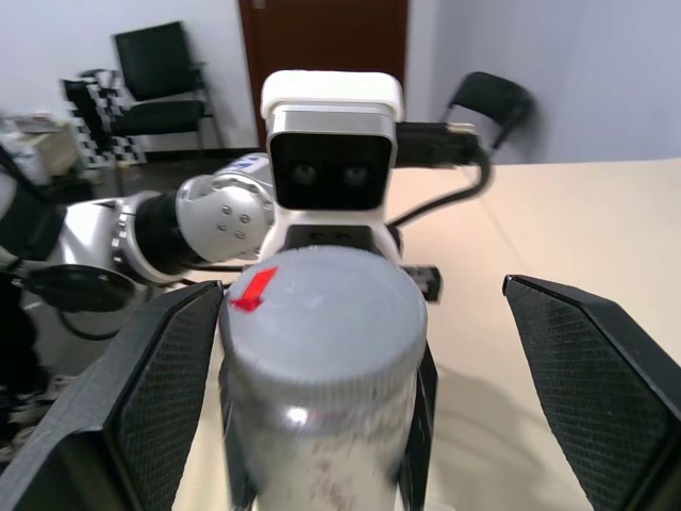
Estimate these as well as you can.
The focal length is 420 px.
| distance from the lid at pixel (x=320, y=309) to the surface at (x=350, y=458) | 31 millimetres. |
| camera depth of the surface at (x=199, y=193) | 238 millimetres. |
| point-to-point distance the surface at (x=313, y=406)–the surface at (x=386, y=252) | 91 millimetres. |
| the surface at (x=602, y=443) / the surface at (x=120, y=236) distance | 259 millimetres. |
